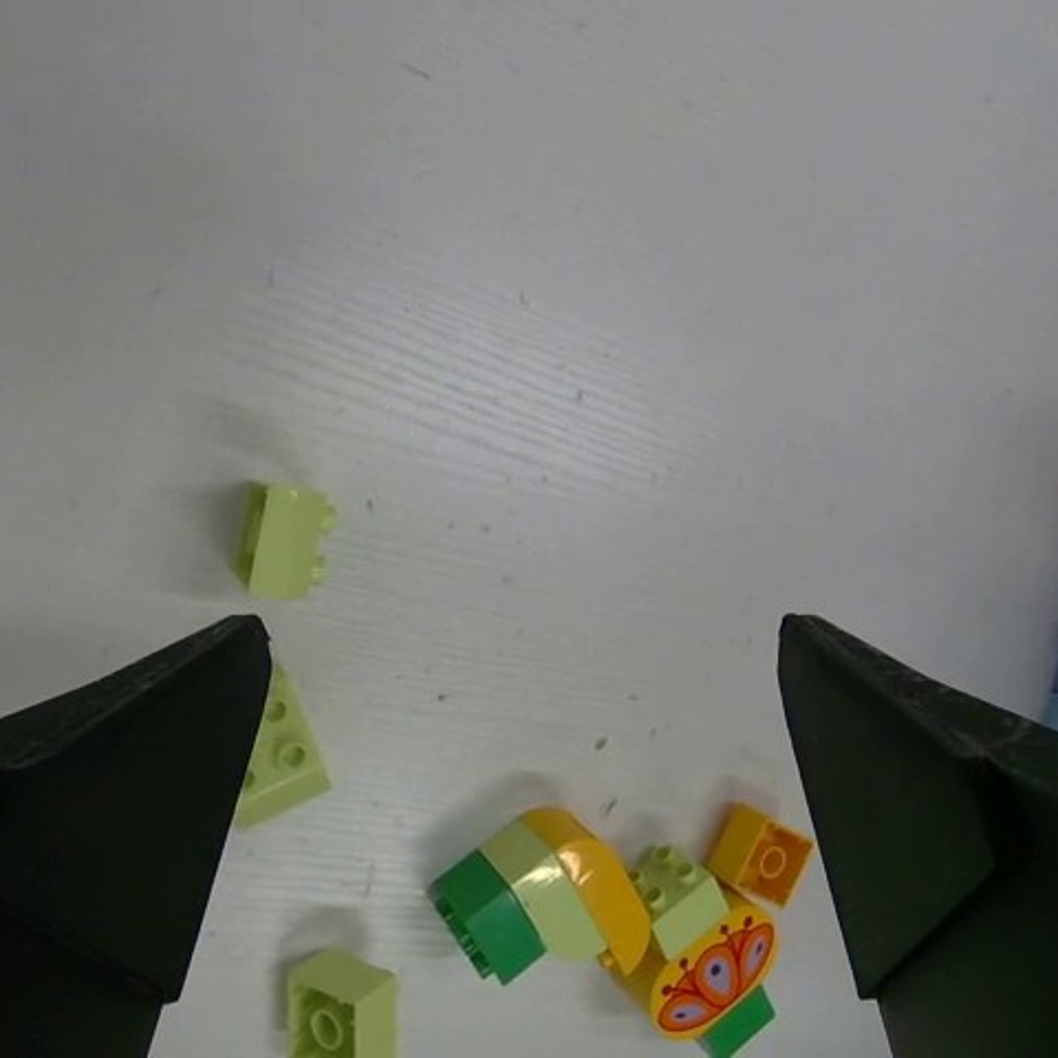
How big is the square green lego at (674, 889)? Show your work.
True size ≈ 3.7 cm
Opposite edges: (655, 850), (699, 938)
Size in the image = √((699 - 655)² + (938 - 850)²) = 98 px
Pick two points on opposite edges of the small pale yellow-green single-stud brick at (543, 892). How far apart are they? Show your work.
True size ≈ 5.4 cm
Opposite edges: (502, 829), (587, 958)
Size in the image = √((587 - 502)² + (958 - 829)²) = 154 px
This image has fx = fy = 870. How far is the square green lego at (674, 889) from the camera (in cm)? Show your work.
Distance from the camera = focal length × true size / size in the image = 870 × 3.7 / 98 = 32.8 cm
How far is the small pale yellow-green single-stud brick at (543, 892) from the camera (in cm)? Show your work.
Distance from the camera = focal length × true size / size in the image = 870 × 5.4 / 154 = 30.5 cm
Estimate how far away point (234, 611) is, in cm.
27.9
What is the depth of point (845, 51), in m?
0.365
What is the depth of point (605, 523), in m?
0.335
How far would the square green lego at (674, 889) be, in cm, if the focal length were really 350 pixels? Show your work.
Distance from the camera = focal length × true size / size in the image = 350 × 3.7 / 98 = 13.2 cm
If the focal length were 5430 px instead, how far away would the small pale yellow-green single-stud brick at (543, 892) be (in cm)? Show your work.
Distance from the camera = focal length × true size / size in the image = 5430 × 5.4 / 154 = 190.4 cm
